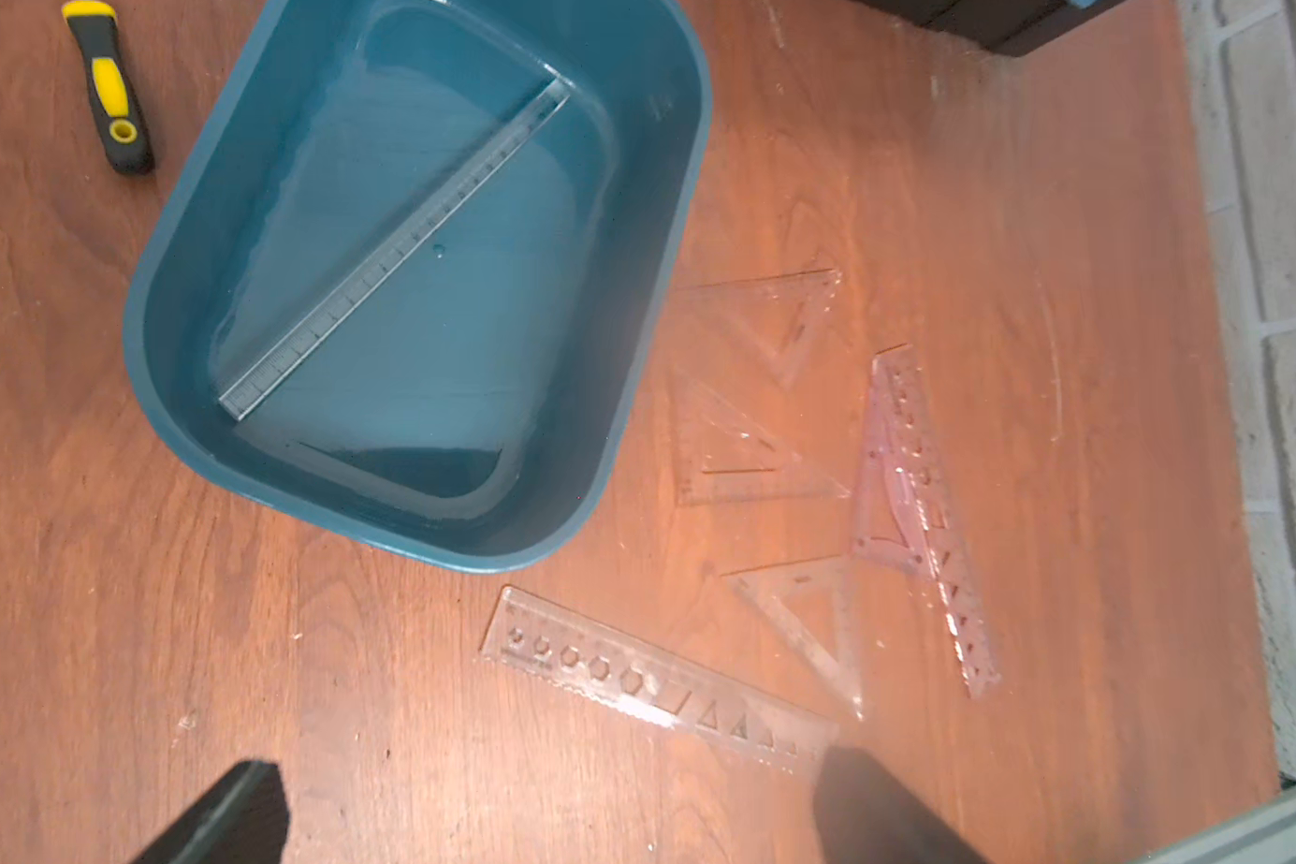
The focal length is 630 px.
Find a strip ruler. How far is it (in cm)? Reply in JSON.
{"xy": [304, 337], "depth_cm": 25.9}
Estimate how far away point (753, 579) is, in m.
0.336
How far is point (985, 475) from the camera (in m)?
0.412
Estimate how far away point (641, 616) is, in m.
0.310
